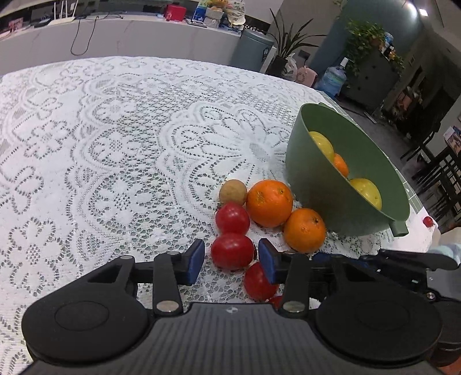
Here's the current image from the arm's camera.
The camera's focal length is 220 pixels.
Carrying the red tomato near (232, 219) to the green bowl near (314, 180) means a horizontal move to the right in the frame.
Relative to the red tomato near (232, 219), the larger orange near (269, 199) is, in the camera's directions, 3.3 cm to the right, 1.6 cm up and 1.4 cm forward.
